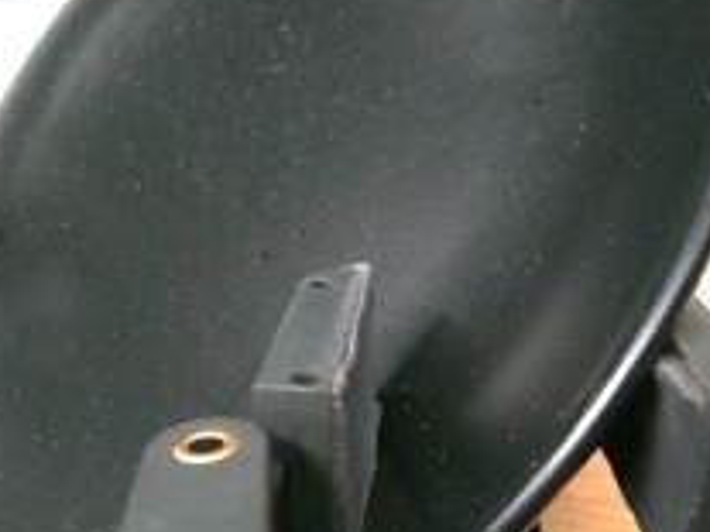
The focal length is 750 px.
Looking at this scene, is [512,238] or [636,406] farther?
[512,238]

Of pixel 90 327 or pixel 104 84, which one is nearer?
pixel 90 327

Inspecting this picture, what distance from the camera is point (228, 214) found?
0.153m

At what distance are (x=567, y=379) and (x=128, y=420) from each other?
0.281ft

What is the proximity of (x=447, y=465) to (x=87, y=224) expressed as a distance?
121 millimetres

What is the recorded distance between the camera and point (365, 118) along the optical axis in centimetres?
13.7

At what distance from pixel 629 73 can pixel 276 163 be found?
7.6cm

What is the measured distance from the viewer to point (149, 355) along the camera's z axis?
5.69 inches

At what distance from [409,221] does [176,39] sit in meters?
0.098

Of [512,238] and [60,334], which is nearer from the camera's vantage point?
[512,238]

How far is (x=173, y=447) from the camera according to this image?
0.066 metres

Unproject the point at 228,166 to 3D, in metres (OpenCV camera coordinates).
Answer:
(-0.026, -0.021, 0.160)

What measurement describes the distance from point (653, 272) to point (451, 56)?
63 millimetres

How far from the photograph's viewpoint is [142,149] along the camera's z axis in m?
0.179

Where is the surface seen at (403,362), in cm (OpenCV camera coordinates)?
(0.7, 1.3, 10.1)

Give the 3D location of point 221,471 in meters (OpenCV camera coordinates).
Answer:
(-0.011, 0.017, 0.063)

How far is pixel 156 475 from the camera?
6.2cm

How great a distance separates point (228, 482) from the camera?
0.201 ft

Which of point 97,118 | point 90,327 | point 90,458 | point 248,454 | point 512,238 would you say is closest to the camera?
point 248,454

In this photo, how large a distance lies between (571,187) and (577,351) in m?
0.023

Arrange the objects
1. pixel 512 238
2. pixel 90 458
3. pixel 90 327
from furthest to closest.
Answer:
pixel 90 327 > pixel 90 458 > pixel 512 238

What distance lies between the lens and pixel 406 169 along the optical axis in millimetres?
123

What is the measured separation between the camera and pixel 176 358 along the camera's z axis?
0.139 m
